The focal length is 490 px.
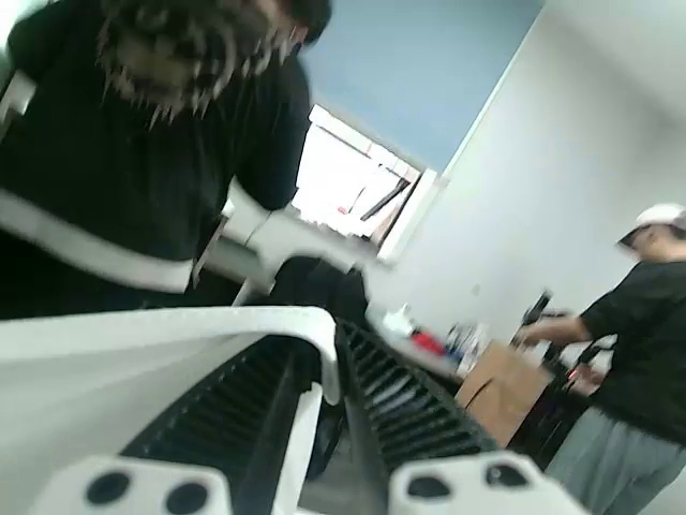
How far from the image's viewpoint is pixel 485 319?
2603 mm

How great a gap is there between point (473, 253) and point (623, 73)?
1.196 m

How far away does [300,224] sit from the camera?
228.9 cm

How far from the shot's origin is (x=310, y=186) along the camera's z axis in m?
2.267

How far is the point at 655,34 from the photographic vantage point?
2.248m

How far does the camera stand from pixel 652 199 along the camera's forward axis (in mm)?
2678

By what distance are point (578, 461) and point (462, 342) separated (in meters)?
0.894

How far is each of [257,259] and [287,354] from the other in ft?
6.634

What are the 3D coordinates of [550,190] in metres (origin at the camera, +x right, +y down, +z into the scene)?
(1.106, -0.313, 2.535)

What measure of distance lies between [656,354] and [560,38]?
5.700 ft

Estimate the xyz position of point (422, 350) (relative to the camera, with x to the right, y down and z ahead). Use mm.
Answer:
(350, 408, 1992)

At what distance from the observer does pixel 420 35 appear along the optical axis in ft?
7.208

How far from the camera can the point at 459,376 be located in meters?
1.943

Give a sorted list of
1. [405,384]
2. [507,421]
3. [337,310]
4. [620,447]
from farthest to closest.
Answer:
[337,310]
[507,421]
[620,447]
[405,384]

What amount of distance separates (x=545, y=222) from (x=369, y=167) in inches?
39.62

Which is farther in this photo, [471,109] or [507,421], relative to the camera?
[471,109]

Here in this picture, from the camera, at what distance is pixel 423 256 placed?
96.89 inches

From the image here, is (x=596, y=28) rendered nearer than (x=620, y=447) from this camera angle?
No

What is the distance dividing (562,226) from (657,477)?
158.3 cm

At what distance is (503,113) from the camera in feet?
7.825

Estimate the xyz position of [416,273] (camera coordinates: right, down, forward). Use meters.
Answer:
(0.402, 0.114, 2.470)

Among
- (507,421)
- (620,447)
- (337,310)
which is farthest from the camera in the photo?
(337,310)

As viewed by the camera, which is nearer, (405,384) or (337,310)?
(405,384)
